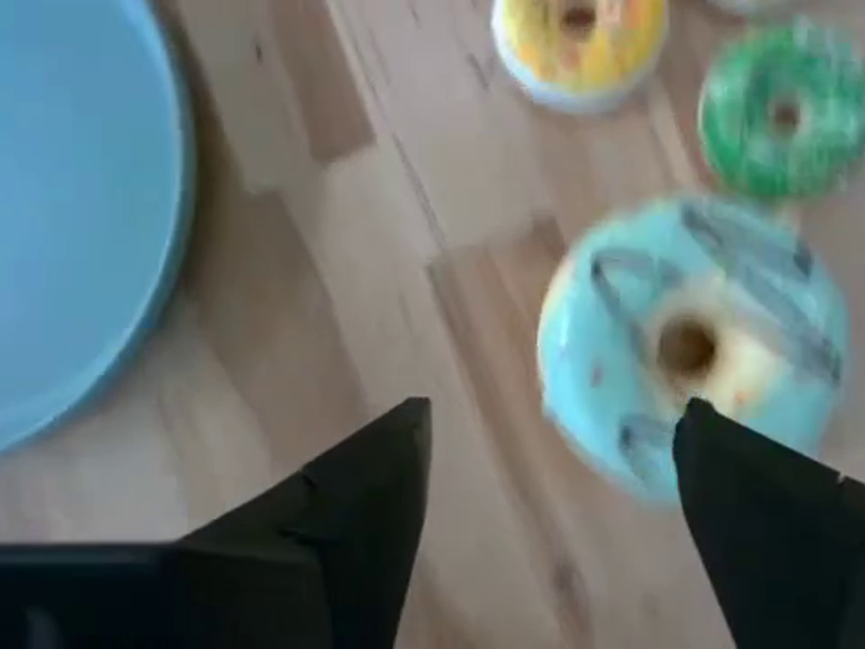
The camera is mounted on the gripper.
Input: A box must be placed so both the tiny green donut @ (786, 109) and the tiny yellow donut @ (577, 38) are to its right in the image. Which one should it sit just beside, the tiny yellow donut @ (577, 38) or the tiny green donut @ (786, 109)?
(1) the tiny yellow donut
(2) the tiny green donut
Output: 1
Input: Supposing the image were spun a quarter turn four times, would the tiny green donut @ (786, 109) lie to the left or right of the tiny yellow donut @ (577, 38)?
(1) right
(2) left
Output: 1
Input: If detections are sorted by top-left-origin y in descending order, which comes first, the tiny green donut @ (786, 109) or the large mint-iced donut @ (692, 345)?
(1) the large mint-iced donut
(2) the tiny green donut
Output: 1
